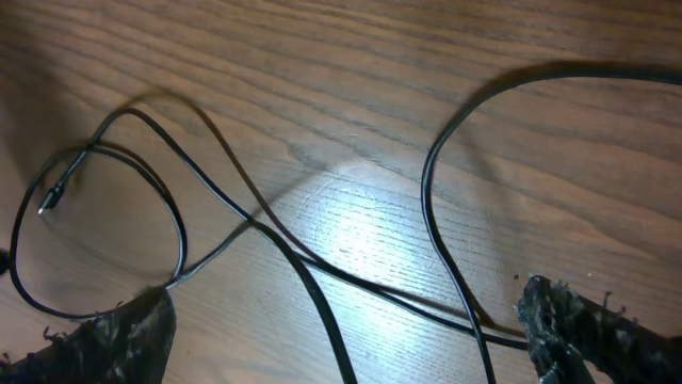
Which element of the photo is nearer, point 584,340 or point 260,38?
point 584,340

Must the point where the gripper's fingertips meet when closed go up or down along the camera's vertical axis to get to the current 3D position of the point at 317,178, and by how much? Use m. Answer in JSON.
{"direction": "up", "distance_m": 0.042}

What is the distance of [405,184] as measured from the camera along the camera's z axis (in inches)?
8.06

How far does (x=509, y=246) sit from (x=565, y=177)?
0.048m

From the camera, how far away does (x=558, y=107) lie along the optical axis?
0.551ft

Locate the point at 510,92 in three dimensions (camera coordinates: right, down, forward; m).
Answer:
(0.087, -0.049, 0.172)

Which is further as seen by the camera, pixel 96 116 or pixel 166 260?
pixel 166 260

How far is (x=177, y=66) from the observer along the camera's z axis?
22.6cm

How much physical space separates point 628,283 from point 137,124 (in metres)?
0.326

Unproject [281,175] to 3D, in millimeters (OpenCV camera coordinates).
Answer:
(-37, -10, 229)

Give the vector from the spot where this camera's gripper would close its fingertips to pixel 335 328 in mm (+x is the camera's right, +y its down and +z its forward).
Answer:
(-2, 68, 163)

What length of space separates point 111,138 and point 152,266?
0.113 metres

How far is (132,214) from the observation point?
0.937ft

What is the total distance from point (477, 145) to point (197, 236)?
0.699ft

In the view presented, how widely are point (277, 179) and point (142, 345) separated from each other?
0.155 m

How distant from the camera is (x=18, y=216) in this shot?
335 mm

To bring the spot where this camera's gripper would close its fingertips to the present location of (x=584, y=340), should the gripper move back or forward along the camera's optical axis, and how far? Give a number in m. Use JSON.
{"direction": "back", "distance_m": 0.026}

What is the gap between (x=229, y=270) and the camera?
0.272 meters

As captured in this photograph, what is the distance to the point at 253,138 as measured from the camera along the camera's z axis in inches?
8.91

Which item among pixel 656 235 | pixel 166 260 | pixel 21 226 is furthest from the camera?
pixel 21 226

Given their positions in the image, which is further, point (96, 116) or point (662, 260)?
point (96, 116)

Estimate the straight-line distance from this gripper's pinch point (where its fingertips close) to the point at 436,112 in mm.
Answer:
131

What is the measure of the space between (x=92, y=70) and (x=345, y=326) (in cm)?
26.4

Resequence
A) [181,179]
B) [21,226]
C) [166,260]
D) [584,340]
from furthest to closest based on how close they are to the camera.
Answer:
[21,226] → [166,260] → [181,179] → [584,340]

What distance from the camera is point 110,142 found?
0.876ft

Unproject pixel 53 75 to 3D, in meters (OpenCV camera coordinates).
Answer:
(-0.218, -0.088, 0.263)

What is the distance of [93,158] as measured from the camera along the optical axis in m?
0.279
